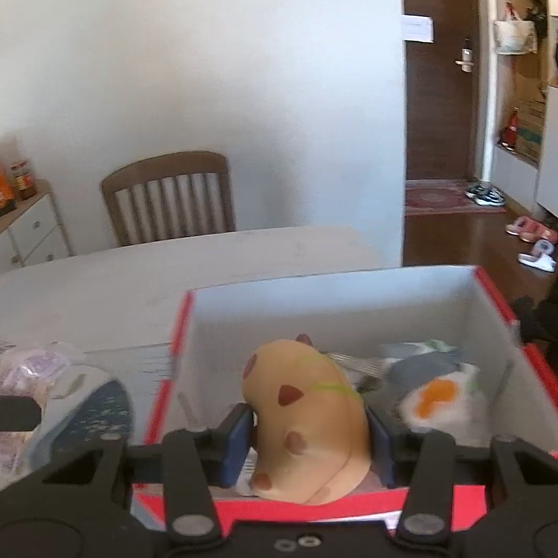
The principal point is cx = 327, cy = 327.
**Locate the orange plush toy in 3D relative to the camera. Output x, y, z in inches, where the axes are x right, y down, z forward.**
0.0, 1.6, 4.4

